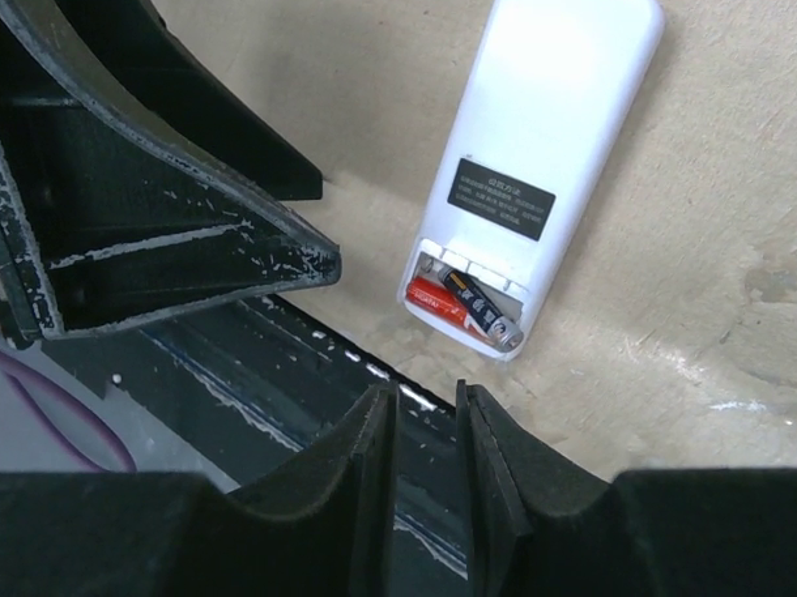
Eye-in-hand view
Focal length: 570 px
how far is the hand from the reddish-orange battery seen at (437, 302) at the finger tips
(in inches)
3.0
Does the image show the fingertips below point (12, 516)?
no
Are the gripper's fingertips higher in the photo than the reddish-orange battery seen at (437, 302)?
no
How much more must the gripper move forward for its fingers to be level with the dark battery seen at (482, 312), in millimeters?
52
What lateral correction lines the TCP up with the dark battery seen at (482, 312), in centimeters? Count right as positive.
+1.9
